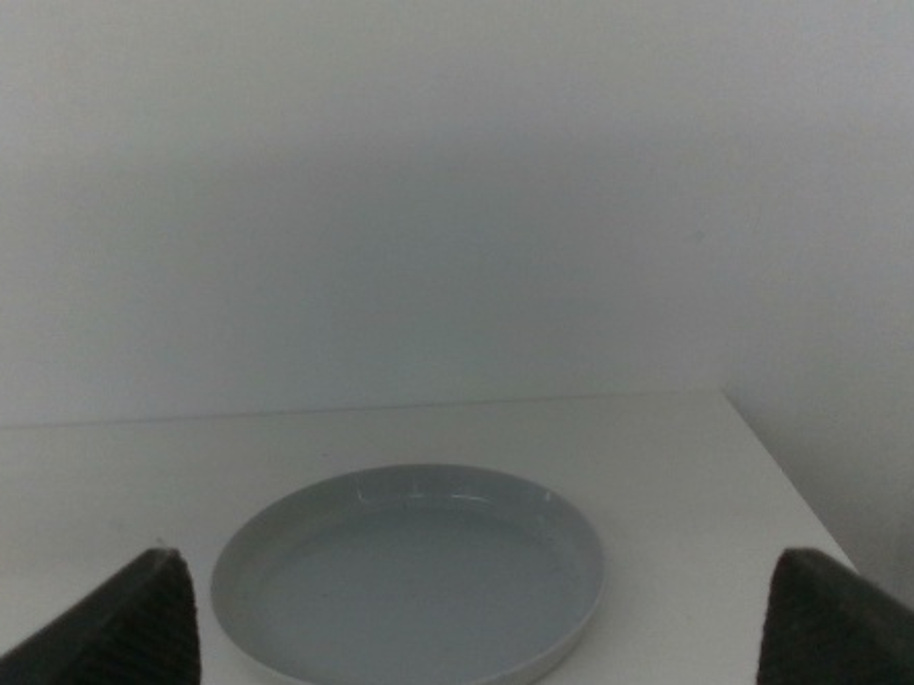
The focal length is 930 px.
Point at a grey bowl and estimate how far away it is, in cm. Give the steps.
Position in the image: (411, 580)
Edges: (215, 612), (603, 569)
Apparent size = √((603 − 215)² + (612 − 569)²) = 390 px
True size ≈ 18.0 cm
Distance = focal length × true size ÷ apparent size = 930 × 18.0 ÷ 390 = 42.9 cm
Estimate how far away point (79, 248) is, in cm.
62.2
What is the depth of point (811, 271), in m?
0.639
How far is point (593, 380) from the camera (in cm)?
66.6
